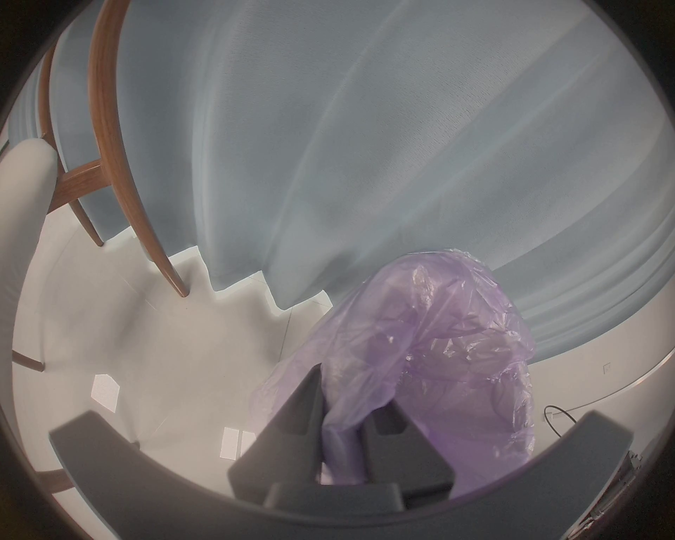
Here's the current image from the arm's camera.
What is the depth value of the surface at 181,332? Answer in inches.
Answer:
about 13.8 inches
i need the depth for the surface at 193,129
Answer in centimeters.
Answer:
about 17.8 centimeters
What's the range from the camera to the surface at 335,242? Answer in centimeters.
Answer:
about 24.7 centimeters
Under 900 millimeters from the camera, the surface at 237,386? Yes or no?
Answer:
yes
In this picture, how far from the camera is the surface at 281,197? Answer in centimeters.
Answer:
about 28.5 centimeters
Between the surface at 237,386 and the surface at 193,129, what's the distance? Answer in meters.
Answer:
about 0.529 meters
